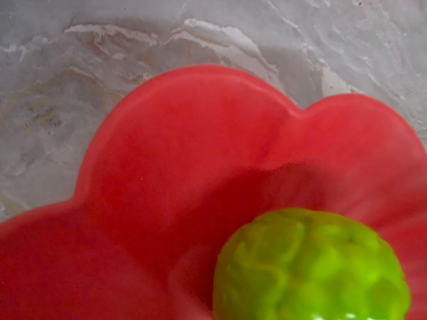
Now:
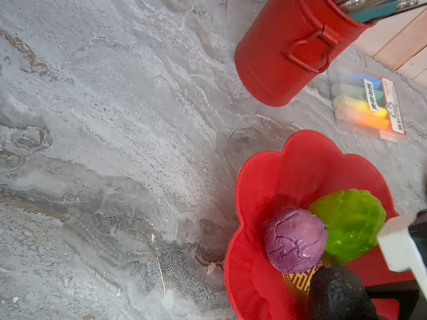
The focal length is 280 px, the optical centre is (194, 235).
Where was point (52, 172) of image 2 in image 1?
out of view
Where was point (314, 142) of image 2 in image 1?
[205, 104]
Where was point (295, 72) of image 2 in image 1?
out of view
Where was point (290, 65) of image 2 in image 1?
out of view
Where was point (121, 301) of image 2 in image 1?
out of view
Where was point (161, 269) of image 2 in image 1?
out of view
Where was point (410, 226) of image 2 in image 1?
moved
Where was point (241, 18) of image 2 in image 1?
out of view
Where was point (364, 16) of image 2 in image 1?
out of view
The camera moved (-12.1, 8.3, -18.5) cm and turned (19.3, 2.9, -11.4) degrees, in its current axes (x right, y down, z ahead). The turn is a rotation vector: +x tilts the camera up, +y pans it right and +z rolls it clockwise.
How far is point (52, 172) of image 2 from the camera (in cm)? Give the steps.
Same point in image 1: out of view, so can't triangulate
Depth ≈ 22.7 cm
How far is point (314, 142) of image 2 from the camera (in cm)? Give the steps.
Same point in image 1: (205, 104)
Lens distortion: small, but non-square pixels can throw off triangulation
Depth ≈ 29.2 cm
